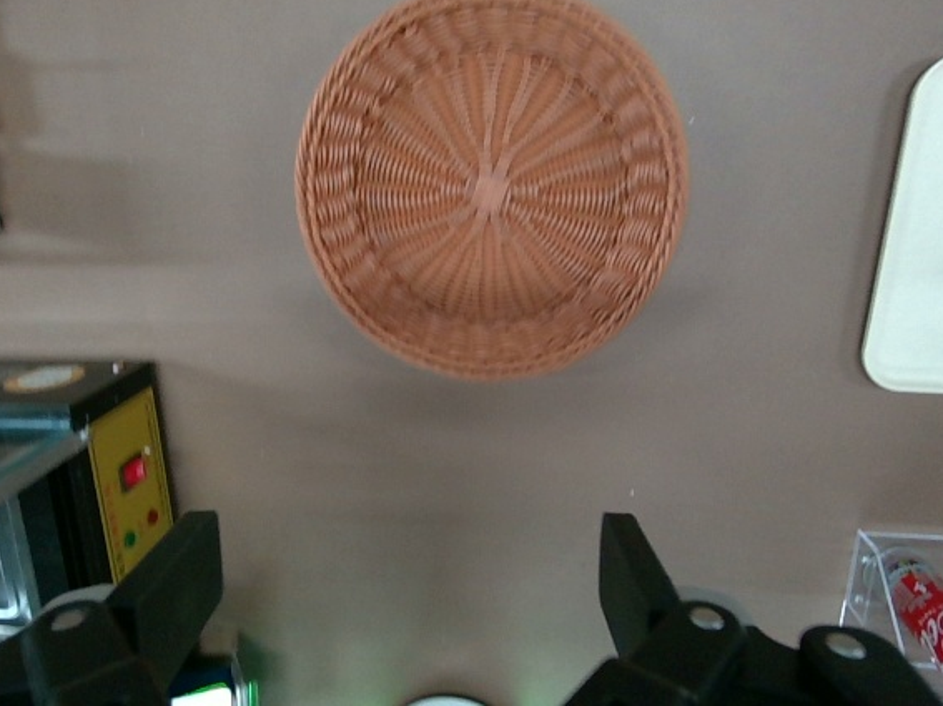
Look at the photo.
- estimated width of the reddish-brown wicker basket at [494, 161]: 29 centimetres
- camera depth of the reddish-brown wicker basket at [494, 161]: 52 centimetres
